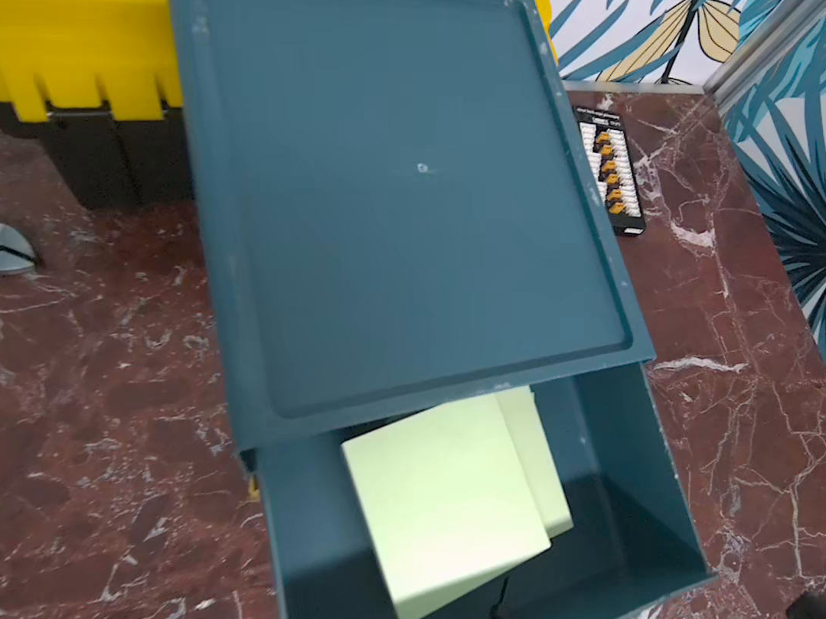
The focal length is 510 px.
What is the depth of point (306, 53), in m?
0.23
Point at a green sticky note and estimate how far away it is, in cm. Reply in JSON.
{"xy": [439, 476], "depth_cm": 23.4}
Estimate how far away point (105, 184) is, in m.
0.36
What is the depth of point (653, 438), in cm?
25.4
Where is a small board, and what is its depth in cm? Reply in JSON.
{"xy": [607, 147], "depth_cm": 57.9}
